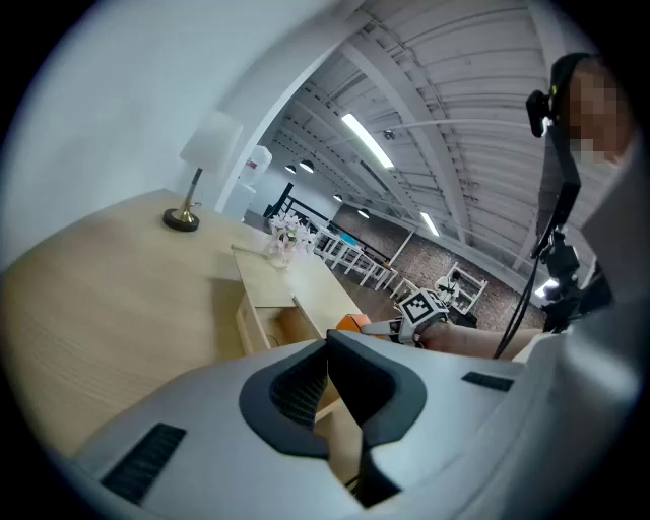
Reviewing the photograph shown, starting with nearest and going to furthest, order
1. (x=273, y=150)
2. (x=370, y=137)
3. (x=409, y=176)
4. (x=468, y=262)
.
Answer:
(x=370, y=137), (x=409, y=176), (x=468, y=262), (x=273, y=150)

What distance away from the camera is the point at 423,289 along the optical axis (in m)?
0.311

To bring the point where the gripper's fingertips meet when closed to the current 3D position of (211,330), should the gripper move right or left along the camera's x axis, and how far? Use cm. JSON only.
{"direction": "left", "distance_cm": 21.8}

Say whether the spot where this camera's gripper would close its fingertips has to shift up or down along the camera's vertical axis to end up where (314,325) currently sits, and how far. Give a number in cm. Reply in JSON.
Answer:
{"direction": "down", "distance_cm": 7.7}

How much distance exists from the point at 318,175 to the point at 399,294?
15.286 feet

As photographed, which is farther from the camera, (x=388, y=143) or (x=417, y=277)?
(x=417, y=277)

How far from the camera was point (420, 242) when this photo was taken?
175.75 inches

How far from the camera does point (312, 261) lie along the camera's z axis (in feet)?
2.965

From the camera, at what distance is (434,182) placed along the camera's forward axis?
2693 millimetres

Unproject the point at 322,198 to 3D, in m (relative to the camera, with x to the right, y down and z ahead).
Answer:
(-0.147, -2.012, 4.885)

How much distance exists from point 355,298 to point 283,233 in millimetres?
2743

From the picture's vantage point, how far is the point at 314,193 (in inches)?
190.78

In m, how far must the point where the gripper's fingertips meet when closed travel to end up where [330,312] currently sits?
0.439

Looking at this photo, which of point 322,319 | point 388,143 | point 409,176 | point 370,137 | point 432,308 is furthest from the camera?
point 409,176

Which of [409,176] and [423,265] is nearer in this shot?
[409,176]

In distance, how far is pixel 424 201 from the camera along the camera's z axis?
361.4 centimetres

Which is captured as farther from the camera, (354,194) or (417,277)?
(354,194)

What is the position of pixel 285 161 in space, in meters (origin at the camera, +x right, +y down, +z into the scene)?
(-1.395, -3.312, 4.623)

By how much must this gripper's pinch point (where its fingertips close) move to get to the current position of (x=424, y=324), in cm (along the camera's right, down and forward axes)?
(20.3, 8.9, 17.6)

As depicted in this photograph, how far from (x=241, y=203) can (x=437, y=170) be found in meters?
2.956

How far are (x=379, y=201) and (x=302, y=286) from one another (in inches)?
192.42

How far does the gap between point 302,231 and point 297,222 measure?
5.6cm

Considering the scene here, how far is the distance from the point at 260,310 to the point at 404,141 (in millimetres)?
3361

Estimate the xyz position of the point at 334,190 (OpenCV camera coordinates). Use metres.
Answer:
(0.260, -2.305, 4.880)

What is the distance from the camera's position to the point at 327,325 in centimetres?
45.0

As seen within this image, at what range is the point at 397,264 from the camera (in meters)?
4.668

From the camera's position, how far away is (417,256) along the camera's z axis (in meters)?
4.430
